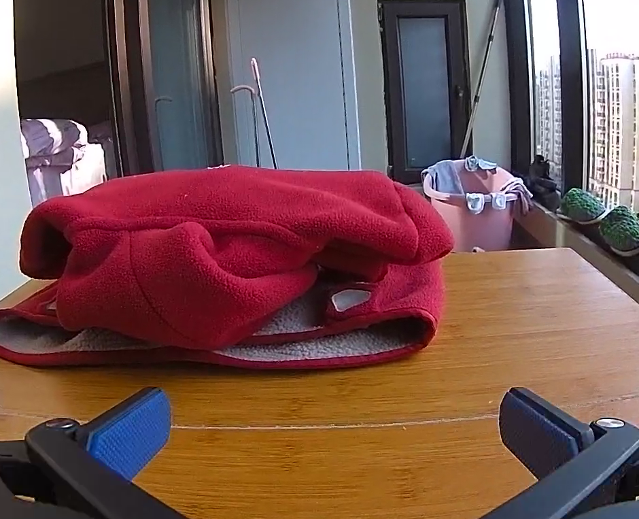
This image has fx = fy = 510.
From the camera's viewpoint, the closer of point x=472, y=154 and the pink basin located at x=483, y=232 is the pink basin located at x=483, y=232.
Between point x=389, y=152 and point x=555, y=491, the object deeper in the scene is point x=389, y=152.
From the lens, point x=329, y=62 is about 2.33 m away.
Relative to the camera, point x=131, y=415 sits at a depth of 0.11 m.
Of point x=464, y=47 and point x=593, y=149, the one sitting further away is point x=464, y=47.
